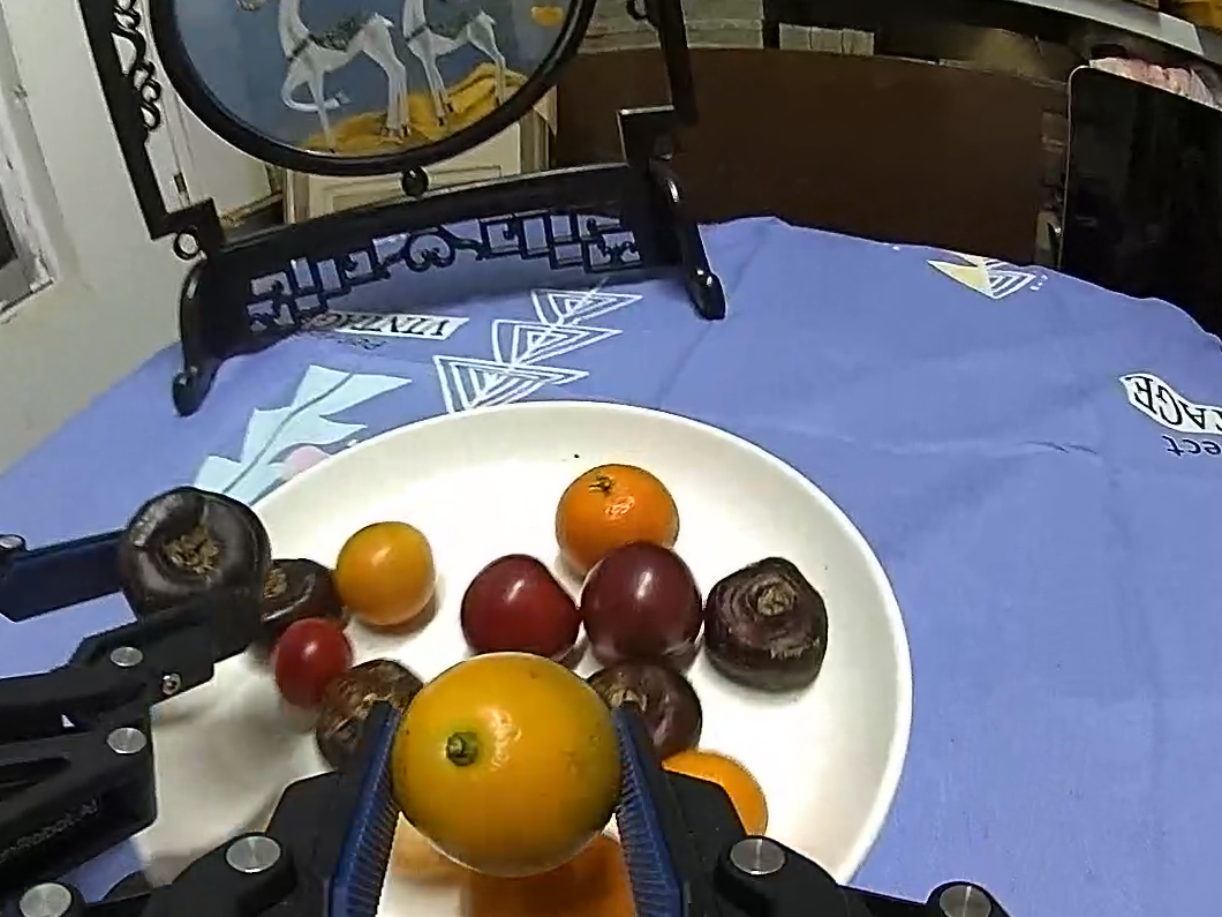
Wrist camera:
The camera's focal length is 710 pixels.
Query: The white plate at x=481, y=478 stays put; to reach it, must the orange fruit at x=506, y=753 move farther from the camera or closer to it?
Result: Farther.
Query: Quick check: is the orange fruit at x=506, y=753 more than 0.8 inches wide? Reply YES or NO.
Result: YES.
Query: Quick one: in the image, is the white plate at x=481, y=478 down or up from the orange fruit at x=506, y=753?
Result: Up.
